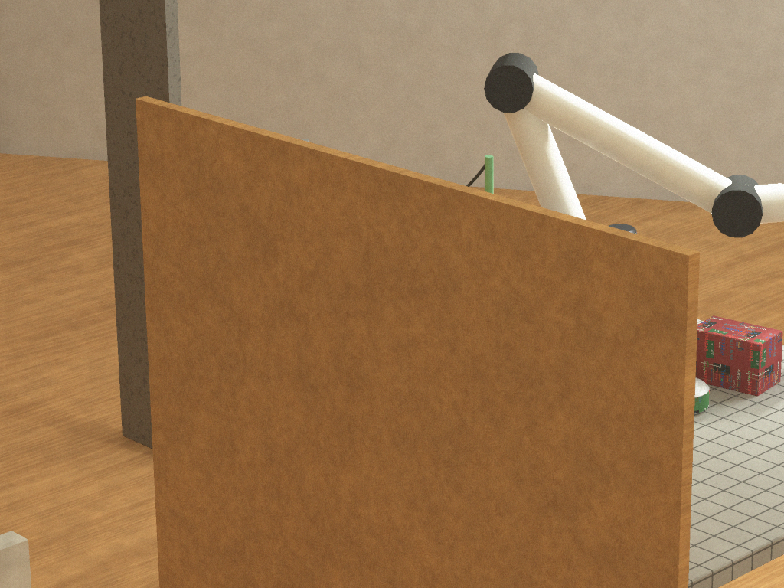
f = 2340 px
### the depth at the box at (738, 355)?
Looks like 3.49m.

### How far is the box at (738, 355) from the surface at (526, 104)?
Estimated: 0.52m.

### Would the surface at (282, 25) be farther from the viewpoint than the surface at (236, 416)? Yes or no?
yes

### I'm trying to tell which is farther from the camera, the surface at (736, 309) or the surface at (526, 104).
The surface at (736, 309) is more distant.

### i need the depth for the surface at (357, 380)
It's roughly 3.23m from the lens.

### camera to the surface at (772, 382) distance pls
The surface at (772, 382) sits about 3.52m away.

